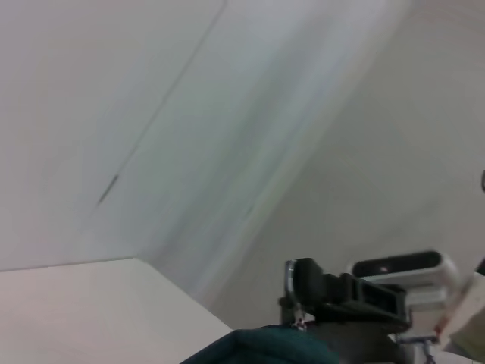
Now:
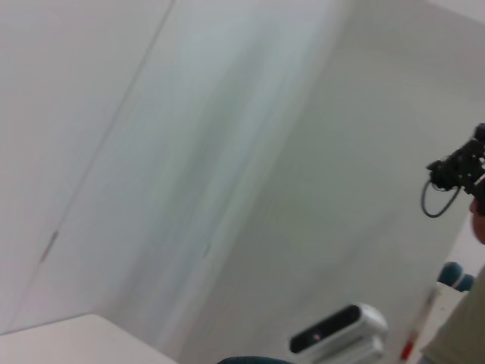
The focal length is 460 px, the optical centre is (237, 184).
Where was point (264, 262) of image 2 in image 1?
[301, 231]
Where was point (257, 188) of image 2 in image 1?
[303, 157]
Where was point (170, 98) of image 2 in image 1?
[232, 57]
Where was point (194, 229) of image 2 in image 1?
[238, 190]
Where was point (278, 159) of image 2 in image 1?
[327, 130]
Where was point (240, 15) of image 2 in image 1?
out of view
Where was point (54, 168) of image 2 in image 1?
[121, 115]
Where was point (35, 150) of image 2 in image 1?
[106, 95]
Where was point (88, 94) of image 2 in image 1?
[159, 45]
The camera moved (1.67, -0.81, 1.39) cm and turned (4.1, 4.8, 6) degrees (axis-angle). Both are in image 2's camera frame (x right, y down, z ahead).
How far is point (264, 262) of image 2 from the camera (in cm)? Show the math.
Same point in image 1: (301, 231)
Lens distortion: small
Corrected for the turn = (301, 231) rotated by (-4.1, -4.8, -6) degrees = (269, 259)
Shift in x = 269 - 264 = 5 px, too small to triangulate
Depth by eye ≈ 156.3 cm
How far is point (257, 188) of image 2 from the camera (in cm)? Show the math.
Same point in image 1: (303, 157)
Lens distortion: small
Corrected for the turn = (303, 157) rotated by (-4.1, -4.8, -6) degrees = (263, 185)
Shift in x = 263 - 257 = 6 px, too small to triangulate
Depth by eye ≈ 151.0 cm
